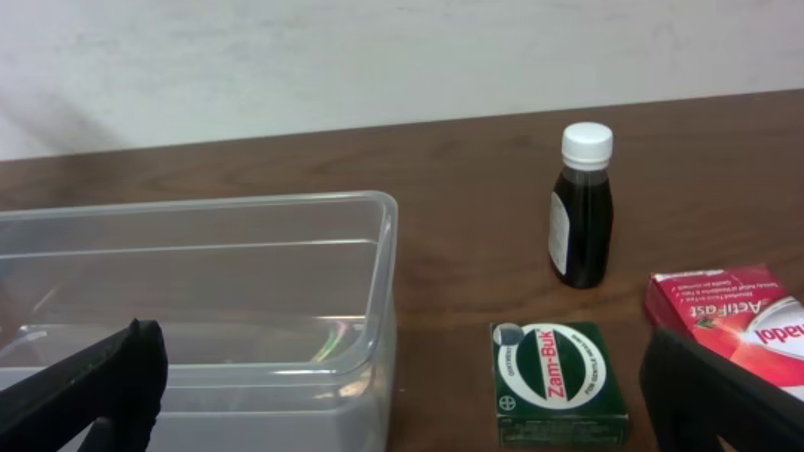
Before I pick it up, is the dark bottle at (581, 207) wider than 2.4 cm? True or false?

true

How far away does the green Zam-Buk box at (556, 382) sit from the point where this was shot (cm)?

24.8

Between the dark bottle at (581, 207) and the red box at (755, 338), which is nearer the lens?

red box

